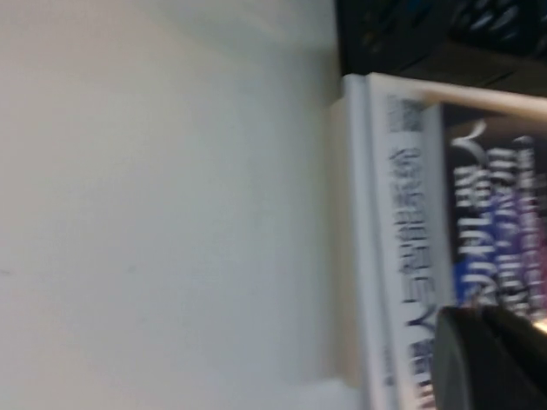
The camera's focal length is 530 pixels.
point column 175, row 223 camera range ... 0.31 m
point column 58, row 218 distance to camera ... 0.29 m
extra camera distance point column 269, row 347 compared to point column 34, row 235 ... 0.04 m
